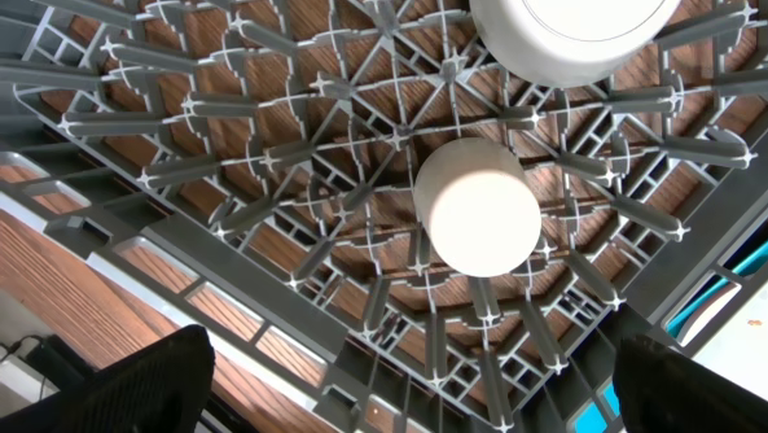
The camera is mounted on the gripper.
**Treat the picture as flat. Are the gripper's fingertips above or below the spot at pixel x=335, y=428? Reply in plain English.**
The gripper's fingertips appear above the spot at pixel x=335, y=428 in the picture.

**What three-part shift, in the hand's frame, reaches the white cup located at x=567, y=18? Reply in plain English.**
Approximately 7.8 cm to the right, 6.2 cm up and 16.3 cm forward.

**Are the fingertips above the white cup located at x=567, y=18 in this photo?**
No.

